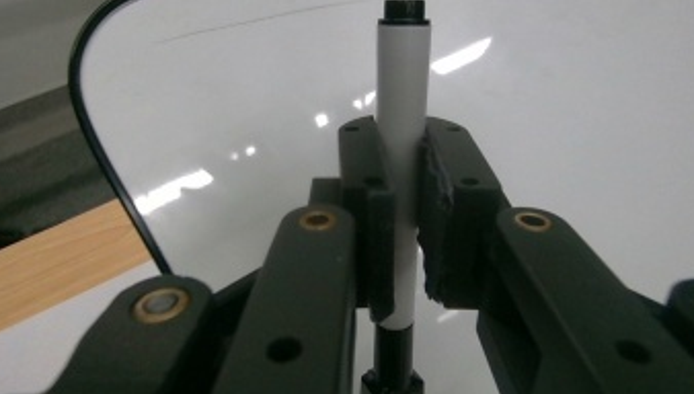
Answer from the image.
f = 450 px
**Question:** Depth-wise, which is further back, the whiteboard marker located at (405, 144) or the point at (95, 99)?
a) the point at (95, 99)
b) the whiteboard marker located at (405, 144)
**Answer:** a

**Question:** Depth-wise, which is further back, the point at (7, 3) or the point at (619, 154)?
a) the point at (619, 154)
b) the point at (7, 3)
**Answer:** b

**Question:** Depth-wise, which is further back, the point at (251, 72) or the point at (645, 7)?
a) the point at (251, 72)
b) the point at (645, 7)
**Answer:** b

